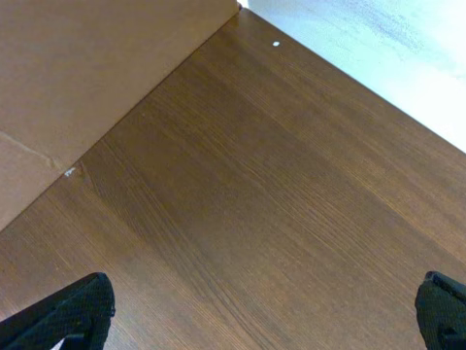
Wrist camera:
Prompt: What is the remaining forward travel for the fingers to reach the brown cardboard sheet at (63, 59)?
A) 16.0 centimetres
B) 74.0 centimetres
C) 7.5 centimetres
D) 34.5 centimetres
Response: D

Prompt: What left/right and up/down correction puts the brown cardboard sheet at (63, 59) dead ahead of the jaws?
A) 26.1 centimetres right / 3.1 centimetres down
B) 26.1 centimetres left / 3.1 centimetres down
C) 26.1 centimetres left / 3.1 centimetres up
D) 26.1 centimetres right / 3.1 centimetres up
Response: C

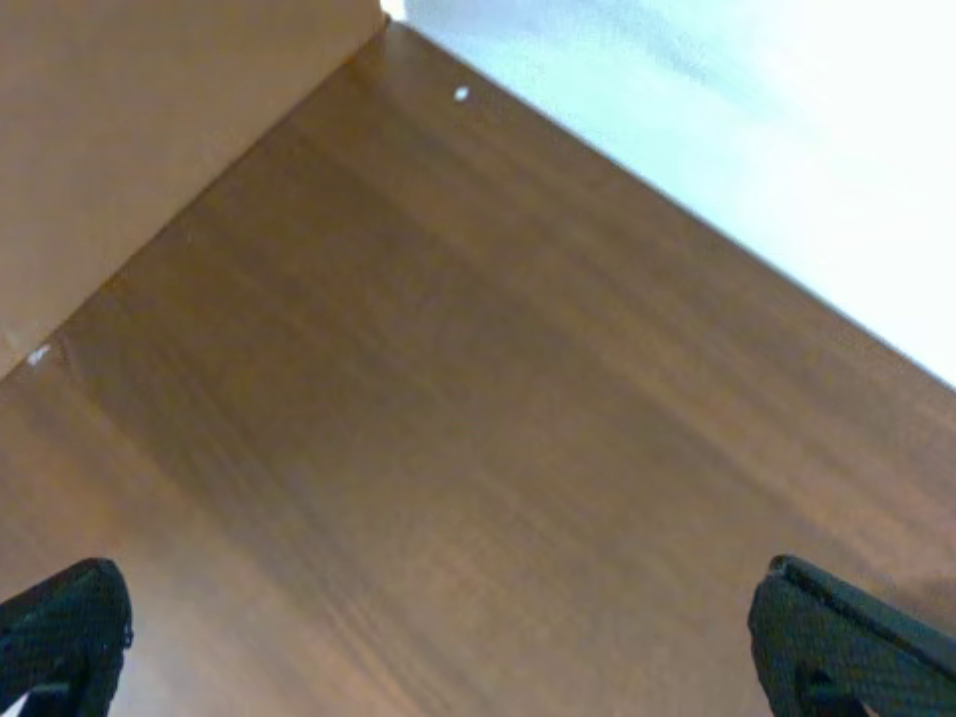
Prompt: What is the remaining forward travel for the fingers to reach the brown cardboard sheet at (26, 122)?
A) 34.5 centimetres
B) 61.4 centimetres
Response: A

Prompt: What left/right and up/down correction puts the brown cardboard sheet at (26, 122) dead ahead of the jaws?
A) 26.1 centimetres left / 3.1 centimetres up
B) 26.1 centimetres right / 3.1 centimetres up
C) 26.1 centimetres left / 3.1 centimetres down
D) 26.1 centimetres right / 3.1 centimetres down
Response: A

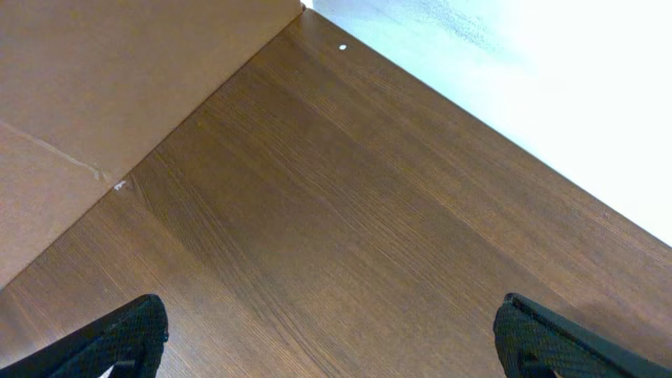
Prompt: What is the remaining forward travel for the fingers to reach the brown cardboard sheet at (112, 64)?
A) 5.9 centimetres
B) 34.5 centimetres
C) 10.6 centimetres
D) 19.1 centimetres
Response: B

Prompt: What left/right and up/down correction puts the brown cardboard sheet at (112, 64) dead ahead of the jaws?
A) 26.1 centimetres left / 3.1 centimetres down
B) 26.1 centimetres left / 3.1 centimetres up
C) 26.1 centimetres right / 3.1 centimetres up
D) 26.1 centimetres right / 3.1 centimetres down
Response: B

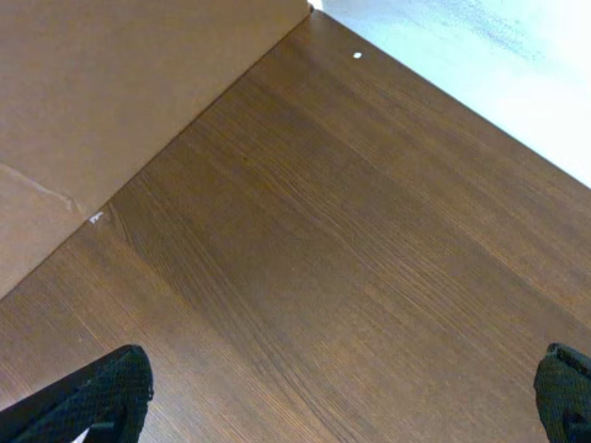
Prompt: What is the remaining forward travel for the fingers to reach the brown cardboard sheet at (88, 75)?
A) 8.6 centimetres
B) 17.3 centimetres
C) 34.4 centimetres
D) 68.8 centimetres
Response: C

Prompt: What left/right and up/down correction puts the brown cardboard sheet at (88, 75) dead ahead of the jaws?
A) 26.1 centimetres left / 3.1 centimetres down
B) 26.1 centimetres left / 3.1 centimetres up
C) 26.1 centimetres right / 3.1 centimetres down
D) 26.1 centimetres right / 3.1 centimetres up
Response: B

